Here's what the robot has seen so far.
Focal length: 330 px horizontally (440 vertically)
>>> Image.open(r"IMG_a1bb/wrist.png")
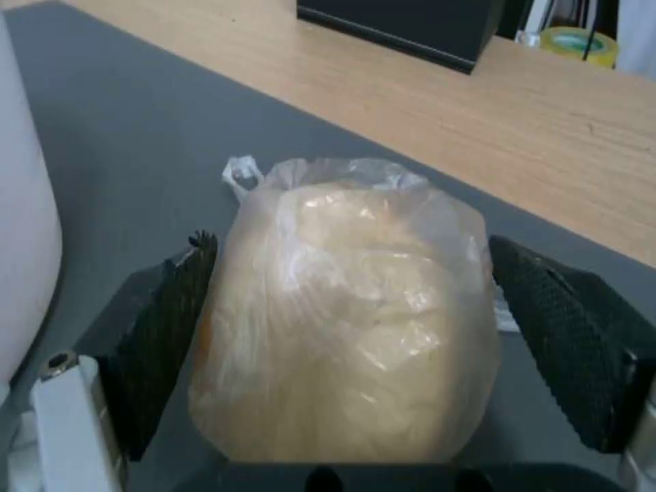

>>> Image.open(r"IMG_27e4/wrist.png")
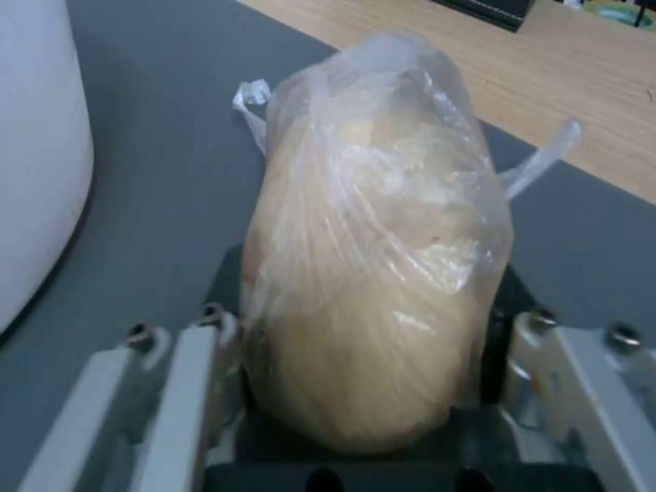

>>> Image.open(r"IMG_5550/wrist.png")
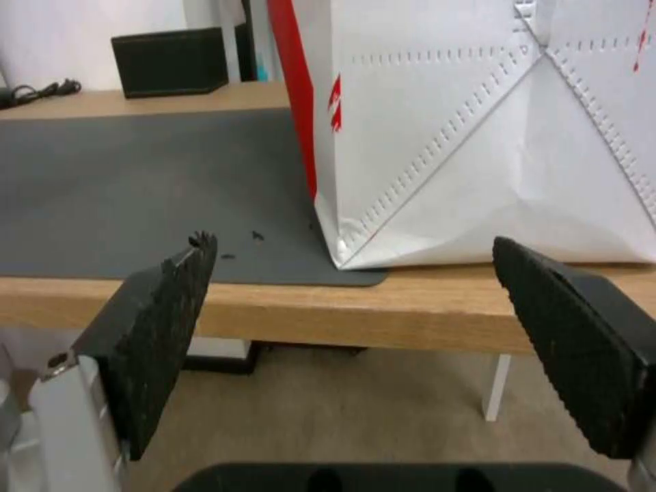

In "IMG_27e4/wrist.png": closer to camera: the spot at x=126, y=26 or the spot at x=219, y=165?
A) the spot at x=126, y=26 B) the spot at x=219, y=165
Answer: B) the spot at x=219, y=165
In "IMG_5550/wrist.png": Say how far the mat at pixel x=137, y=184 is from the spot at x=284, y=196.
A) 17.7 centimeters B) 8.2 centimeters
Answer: A) 17.7 centimeters
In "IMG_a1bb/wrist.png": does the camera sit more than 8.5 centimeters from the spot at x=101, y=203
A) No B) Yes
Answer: B) Yes
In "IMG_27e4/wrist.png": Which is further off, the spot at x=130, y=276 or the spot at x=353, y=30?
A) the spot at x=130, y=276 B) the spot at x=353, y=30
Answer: B) the spot at x=353, y=30
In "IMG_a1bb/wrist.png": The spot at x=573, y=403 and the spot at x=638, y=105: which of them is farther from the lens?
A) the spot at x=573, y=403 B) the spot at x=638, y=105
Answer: B) the spot at x=638, y=105
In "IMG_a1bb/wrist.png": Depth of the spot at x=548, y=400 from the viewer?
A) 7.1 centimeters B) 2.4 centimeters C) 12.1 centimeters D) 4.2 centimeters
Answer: C) 12.1 centimeters
